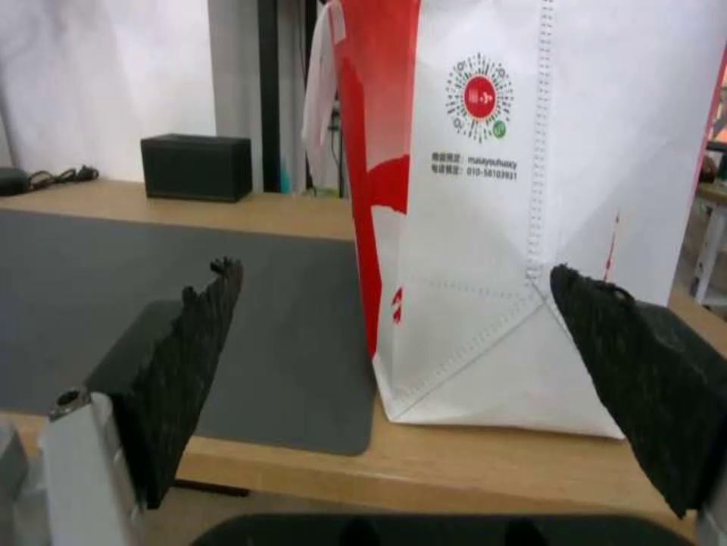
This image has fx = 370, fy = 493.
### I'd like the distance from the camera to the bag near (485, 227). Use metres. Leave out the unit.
0.258

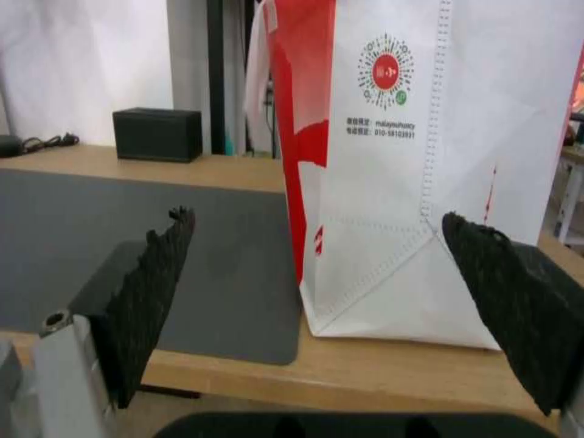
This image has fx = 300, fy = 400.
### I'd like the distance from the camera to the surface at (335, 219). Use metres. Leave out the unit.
0.270

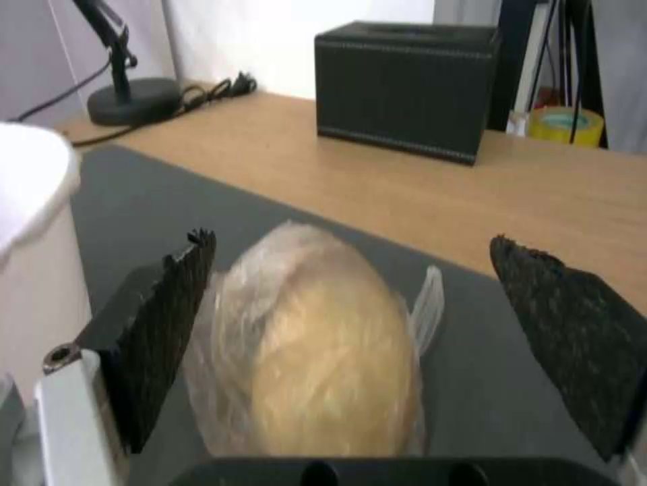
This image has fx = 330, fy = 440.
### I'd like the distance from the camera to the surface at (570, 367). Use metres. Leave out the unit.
0.087

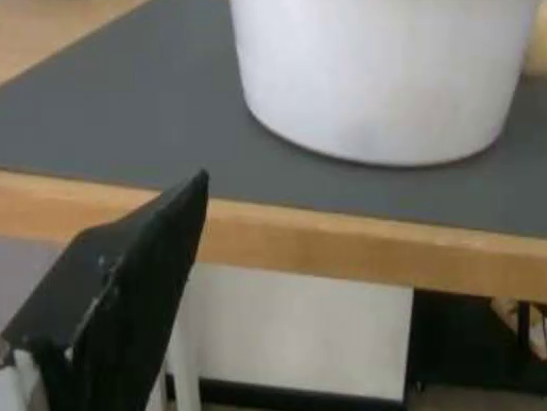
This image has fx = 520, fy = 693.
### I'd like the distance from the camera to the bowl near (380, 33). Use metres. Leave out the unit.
0.271

